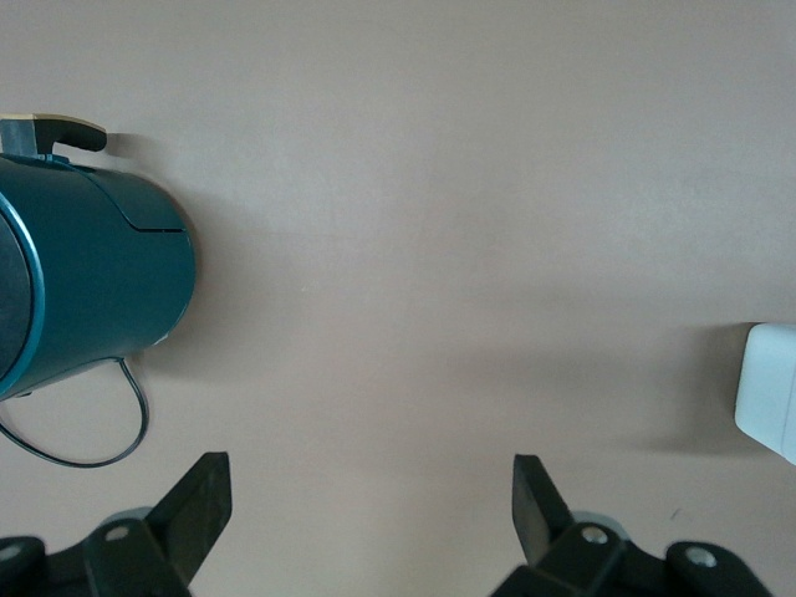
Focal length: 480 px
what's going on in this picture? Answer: a teal rounded appliance-like object with a dark handle and a cord sits at the left, a white object pokes in at the right, and two black gripper fingers reach in from the bottom over a plain greyish surface.
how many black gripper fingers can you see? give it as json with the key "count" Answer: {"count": 2}
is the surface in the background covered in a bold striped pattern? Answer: no, it's plain
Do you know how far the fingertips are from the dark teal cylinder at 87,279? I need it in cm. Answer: 37.0 cm in a straight line.
